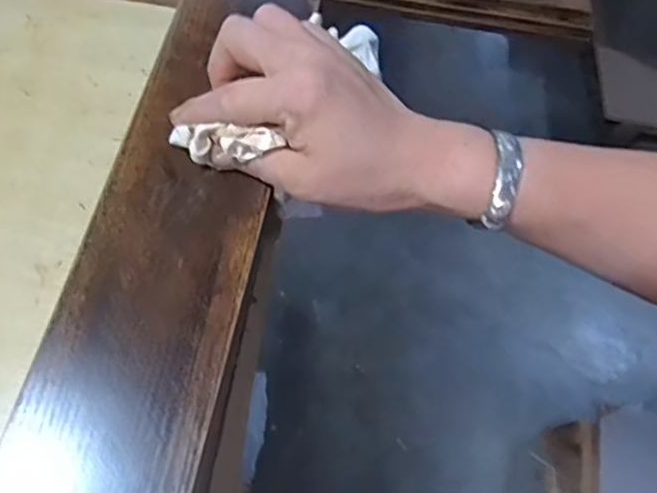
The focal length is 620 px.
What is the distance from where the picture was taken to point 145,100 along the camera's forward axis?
34.3 centimetres

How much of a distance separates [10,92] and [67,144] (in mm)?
85

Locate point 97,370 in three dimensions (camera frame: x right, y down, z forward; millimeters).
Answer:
(-108, 58, 278)

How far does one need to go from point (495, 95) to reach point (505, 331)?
2.147ft

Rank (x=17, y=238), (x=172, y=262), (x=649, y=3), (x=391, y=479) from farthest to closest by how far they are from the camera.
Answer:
(x=649, y=3), (x=391, y=479), (x=17, y=238), (x=172, y=262)

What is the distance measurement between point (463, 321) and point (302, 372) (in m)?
0.368

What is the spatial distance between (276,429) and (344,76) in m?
1.068

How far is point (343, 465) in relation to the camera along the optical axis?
4.223ft

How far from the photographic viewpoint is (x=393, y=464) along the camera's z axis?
1.306 m

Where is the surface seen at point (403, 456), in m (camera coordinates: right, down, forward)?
(0.148, 0.435, 1.315)

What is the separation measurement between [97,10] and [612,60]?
4.660 ft

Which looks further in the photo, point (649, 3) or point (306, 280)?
point (649, 3)

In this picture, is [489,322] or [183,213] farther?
[489,322]

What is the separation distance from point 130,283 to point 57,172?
11.68 inches

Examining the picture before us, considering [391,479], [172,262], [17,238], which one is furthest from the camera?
[391,479]

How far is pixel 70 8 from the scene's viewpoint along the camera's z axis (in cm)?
61.1

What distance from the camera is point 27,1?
0.602 meters

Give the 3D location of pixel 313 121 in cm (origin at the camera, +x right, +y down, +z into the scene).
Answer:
(-0.8, -5.9, 29.3)

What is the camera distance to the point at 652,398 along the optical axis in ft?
4.518

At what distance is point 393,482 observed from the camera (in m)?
1.293

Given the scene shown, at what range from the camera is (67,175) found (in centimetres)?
53.5

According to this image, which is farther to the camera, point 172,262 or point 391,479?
point 391,479

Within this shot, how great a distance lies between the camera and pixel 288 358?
4.334 ft
